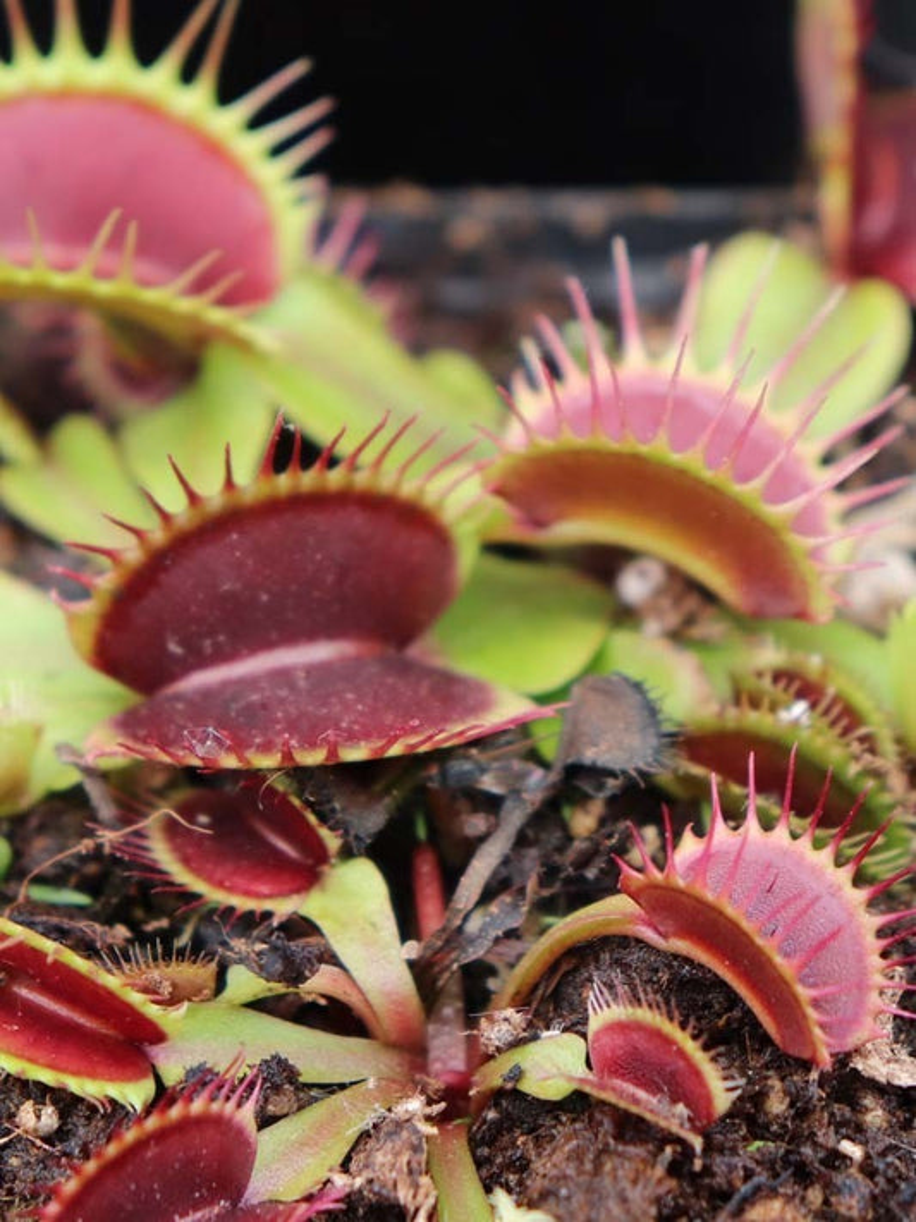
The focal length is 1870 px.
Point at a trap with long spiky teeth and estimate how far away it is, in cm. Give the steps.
Location: (291, 619)
Opposite edges: (91, 660), (456, 585)
Apparent size = √((456 - 91)² + (660 - 585)²) = 373 px
Actual size ≈ 2.3 cm
Depth = focal length · actual size / apparent size = 1870 · 2.3 / 373 = 11.5 cm
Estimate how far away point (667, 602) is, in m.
0.129
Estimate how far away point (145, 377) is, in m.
0.149
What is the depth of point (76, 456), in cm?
14.2
